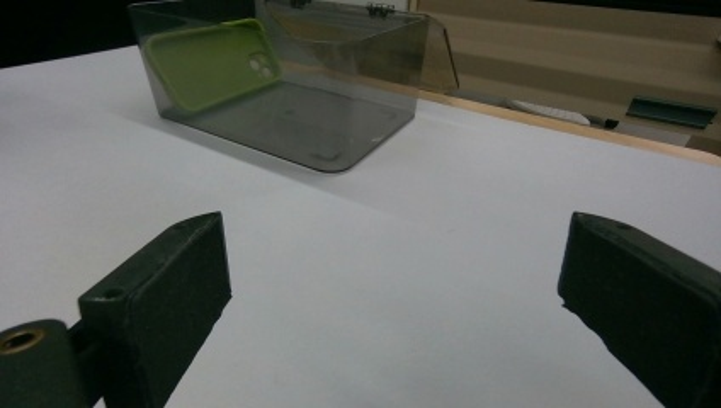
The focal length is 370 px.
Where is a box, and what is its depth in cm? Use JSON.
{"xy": [291, 80], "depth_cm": 25.7}
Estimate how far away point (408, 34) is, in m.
0.304
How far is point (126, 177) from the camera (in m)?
0.275
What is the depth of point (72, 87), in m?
0.427
